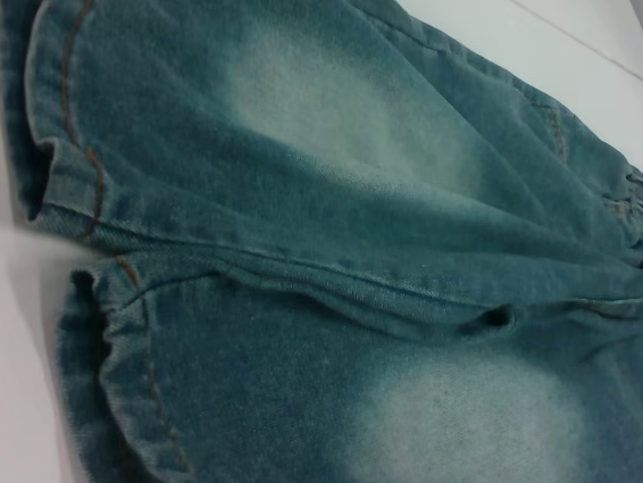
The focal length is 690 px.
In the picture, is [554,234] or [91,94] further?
[554,234]

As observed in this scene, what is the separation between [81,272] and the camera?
20.4 centimetres

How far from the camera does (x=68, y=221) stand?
0.20 metres

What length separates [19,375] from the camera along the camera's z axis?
0.18m

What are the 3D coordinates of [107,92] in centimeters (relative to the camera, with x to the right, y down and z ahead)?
(-7.3, -5.1, 23.8)

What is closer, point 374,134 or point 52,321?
point 52,321

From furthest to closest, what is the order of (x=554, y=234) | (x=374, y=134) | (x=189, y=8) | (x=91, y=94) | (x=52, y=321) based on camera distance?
(x=554, y=234) → (x=374, y=134) → (x=189, y=8) → (x=91, y=94) → (x=52, y=321)

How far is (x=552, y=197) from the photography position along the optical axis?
1.469ft

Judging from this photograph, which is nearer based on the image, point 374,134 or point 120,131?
point 120,131

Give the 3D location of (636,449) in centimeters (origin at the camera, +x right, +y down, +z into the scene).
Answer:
(17.2, 11.4, 38.4)

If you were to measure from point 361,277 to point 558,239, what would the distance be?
18.3cm

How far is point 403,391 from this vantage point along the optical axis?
28.3cm

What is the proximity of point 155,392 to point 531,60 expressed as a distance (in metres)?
0.46

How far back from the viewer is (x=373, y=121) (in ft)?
1.12

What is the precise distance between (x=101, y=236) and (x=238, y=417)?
0.07 m

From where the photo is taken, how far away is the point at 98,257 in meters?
0.21

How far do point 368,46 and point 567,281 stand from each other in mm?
161

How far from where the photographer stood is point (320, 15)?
13.22 inches

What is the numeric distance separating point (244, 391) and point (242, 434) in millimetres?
14

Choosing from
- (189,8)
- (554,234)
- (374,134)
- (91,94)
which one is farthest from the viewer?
(554,234)

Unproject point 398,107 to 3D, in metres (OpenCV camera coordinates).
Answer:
(0.039, -0.069, 0.355)

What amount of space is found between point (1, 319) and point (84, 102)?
80 mm

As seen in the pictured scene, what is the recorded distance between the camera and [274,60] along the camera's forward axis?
309 mm
